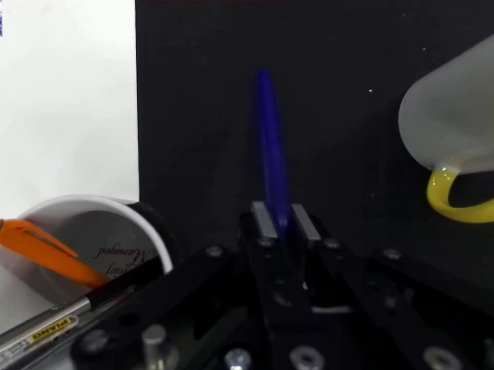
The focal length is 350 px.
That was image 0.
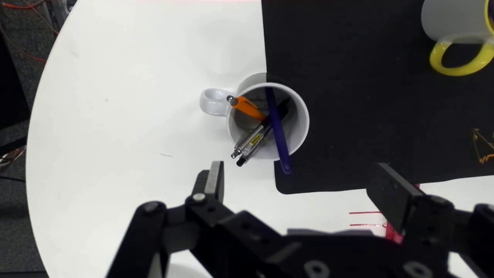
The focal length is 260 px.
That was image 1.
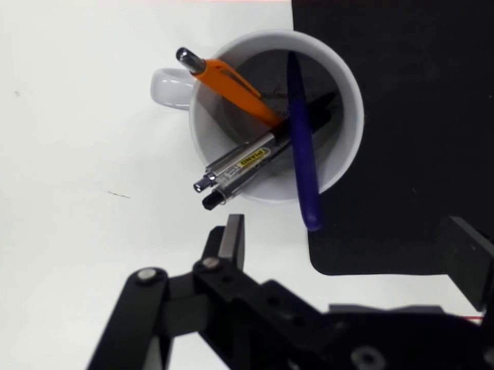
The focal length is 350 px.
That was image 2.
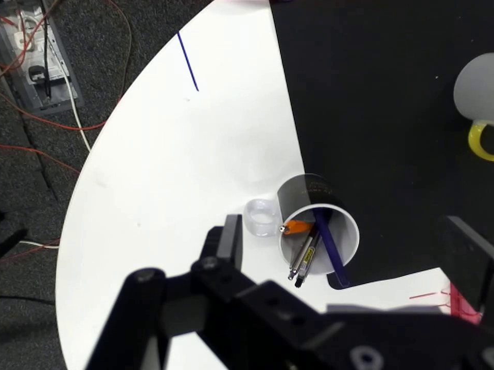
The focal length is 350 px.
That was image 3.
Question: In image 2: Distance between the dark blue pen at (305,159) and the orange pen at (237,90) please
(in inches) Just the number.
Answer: 2.0

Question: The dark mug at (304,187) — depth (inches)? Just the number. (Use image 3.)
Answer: 16.2

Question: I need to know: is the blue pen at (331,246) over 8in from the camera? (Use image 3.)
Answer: Yes.

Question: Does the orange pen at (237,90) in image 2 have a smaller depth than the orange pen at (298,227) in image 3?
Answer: Yes.

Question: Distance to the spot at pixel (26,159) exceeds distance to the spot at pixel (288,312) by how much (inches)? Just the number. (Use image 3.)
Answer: 43.0

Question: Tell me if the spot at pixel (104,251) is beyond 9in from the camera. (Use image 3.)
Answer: Yes.

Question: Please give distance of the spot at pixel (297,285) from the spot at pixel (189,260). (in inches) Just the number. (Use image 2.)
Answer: 4.0

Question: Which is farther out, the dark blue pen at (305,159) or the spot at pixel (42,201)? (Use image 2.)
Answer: spot at pixel (42,201)

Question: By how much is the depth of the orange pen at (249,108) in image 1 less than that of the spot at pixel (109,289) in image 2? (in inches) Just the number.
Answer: 2.5

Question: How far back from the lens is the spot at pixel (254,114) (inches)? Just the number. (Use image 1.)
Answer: 11.7

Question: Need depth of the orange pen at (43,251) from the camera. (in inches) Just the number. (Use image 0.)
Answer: 6.2

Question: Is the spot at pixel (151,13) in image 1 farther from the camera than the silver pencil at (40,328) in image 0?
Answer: Yes.

